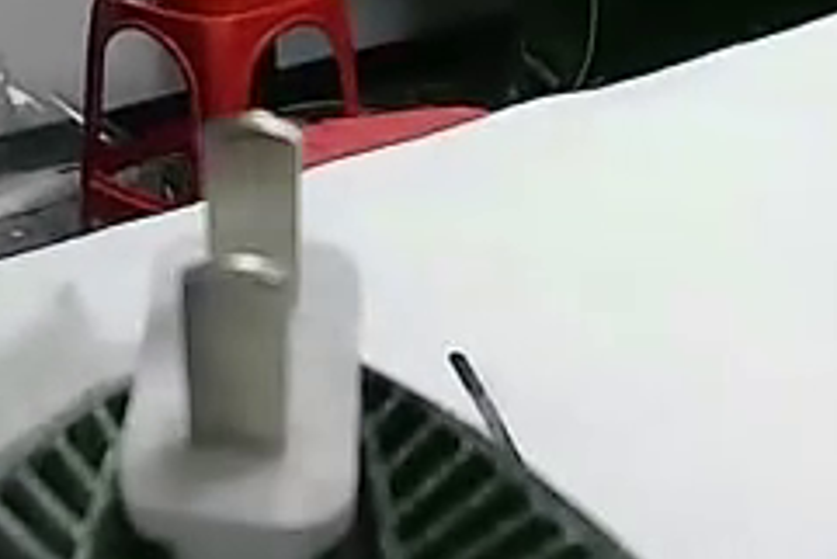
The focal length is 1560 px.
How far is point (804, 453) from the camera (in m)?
0.399
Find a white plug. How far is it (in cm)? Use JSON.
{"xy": [237, 463], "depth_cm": 10.5}
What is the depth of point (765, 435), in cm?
40.8
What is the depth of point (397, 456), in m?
0.107
